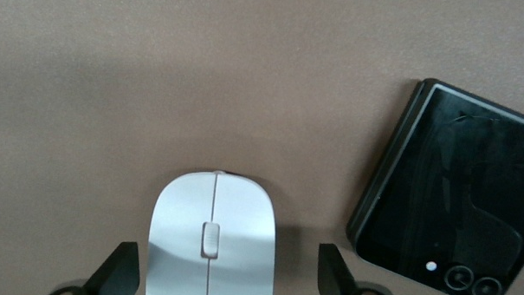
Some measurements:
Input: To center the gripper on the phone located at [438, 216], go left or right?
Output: right
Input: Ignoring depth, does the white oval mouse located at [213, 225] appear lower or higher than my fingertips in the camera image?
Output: higher
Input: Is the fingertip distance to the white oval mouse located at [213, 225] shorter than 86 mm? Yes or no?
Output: yes
